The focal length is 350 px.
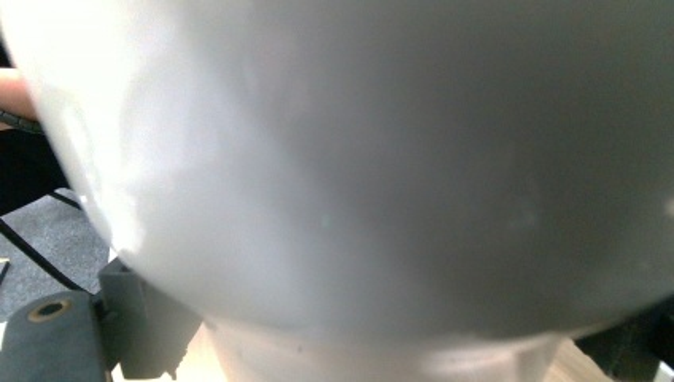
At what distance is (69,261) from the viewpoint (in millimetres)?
1306

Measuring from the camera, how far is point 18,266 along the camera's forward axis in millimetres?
1308

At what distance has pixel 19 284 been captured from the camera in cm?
124.9

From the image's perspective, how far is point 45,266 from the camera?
0.483m

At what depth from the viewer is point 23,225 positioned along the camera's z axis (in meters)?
1.480

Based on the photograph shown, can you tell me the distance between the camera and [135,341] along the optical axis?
0.070m

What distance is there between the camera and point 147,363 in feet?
0.232
